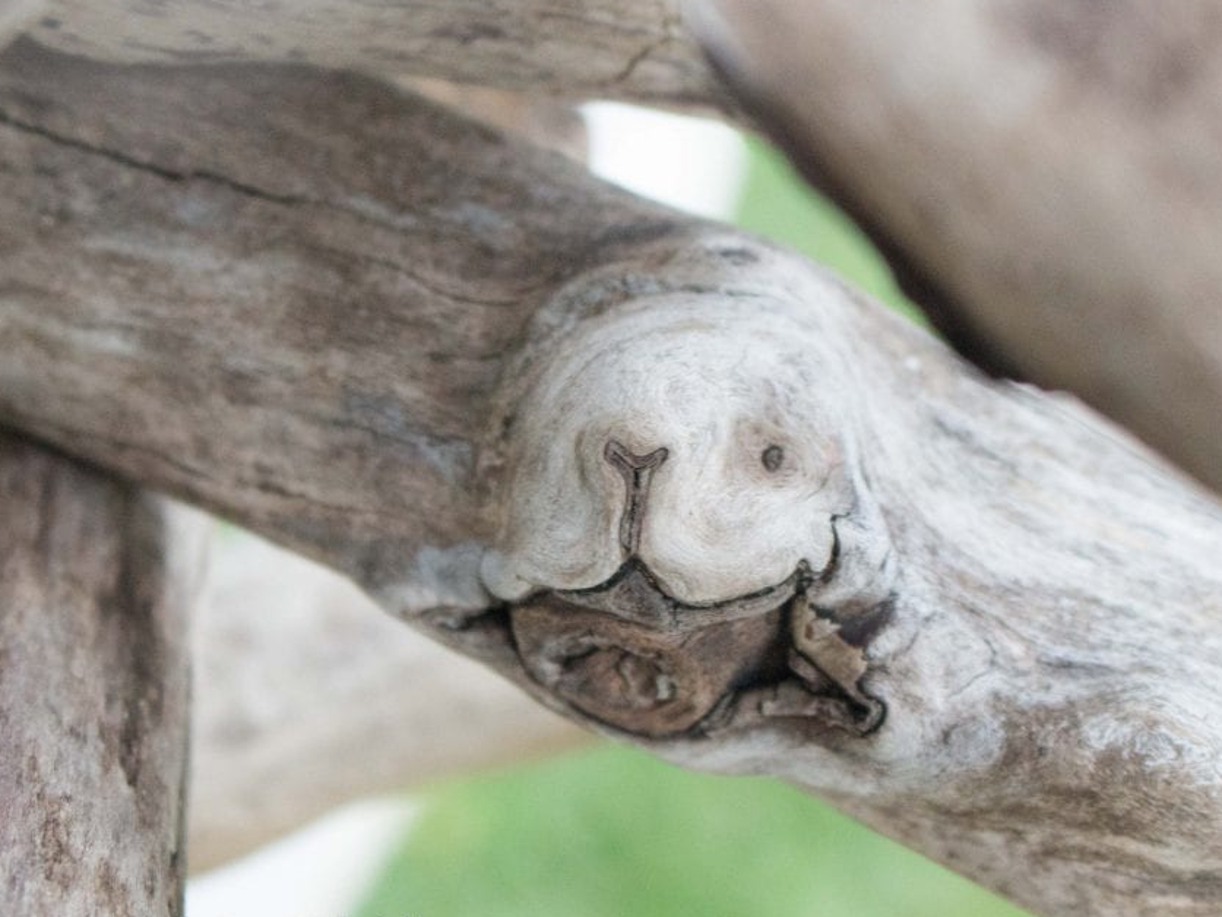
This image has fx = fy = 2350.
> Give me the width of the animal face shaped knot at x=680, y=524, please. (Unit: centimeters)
4.8
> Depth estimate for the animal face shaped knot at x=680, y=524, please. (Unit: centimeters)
28.9
